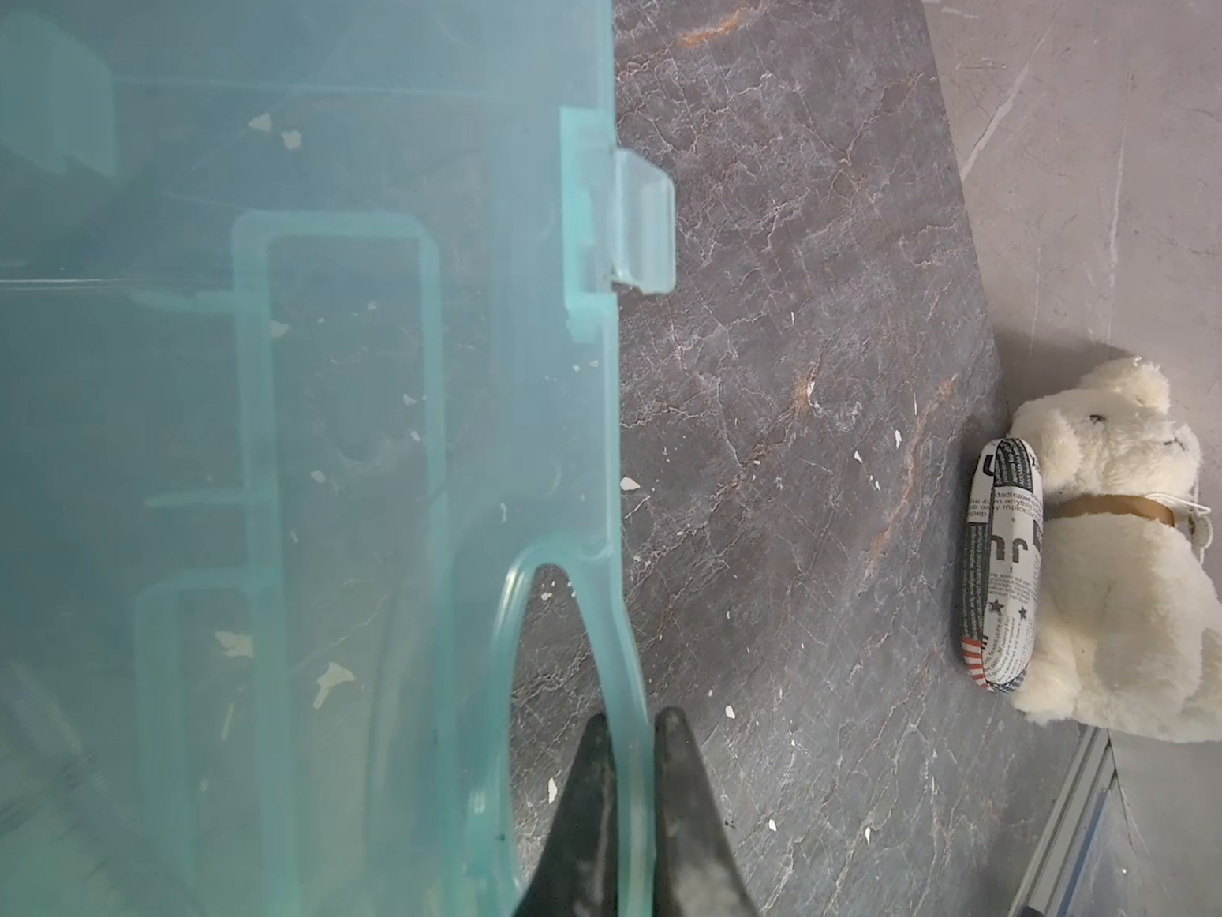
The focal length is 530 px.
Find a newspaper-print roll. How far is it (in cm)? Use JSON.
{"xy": [1003, 523], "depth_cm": 34.4}
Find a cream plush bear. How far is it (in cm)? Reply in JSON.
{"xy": [1140, 664], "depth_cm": 32.8}
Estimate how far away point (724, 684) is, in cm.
22.8
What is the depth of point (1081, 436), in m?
0.384
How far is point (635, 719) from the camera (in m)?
0.088
